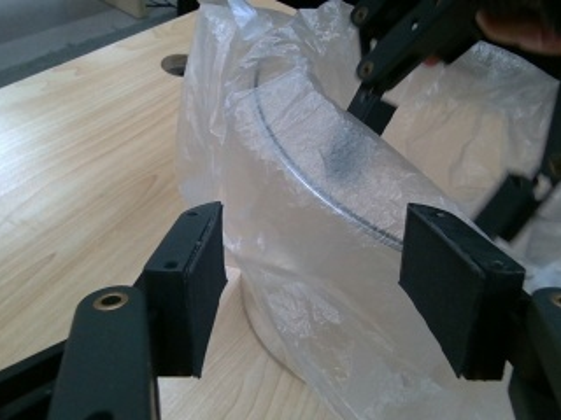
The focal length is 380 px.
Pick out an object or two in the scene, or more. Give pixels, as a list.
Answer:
- round transparent tub [321,217]

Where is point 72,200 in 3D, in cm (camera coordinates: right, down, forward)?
(-15.8, -0.7, 28.9)

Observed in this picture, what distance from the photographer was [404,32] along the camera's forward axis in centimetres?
13.5

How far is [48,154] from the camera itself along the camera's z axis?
31.4cm

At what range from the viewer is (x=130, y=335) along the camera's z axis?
0.202 feet

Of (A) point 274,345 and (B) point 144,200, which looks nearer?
(A) point 274,345

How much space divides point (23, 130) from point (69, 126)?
1.41 inches

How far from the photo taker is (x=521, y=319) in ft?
0.221

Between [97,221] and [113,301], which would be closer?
[113,301]

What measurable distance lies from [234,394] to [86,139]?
0.818 ft

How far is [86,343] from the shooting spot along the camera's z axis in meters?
0.060

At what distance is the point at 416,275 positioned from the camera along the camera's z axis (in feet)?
0.301

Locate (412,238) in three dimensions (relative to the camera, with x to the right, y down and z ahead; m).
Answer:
(0.032, 0.007, 0.093)

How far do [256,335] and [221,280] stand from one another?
0.508 ft

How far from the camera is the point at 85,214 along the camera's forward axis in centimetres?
28.2

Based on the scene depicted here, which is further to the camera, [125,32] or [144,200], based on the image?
[125,32]

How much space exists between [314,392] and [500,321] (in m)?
0.185

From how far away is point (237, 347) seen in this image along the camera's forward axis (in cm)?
23.9
